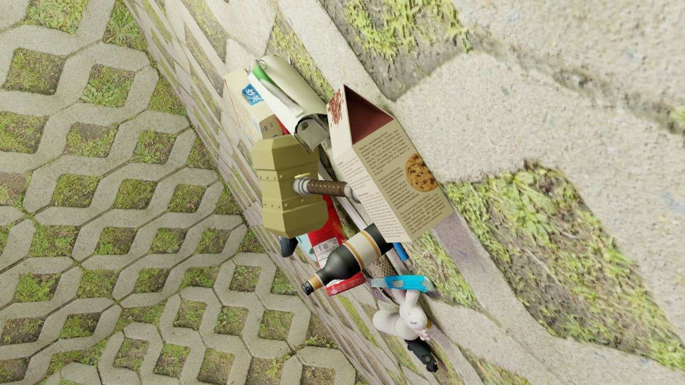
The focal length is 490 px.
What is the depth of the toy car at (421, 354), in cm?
110.8
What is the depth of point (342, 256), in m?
0.859
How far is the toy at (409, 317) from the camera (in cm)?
94.0
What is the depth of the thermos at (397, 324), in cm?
113.3
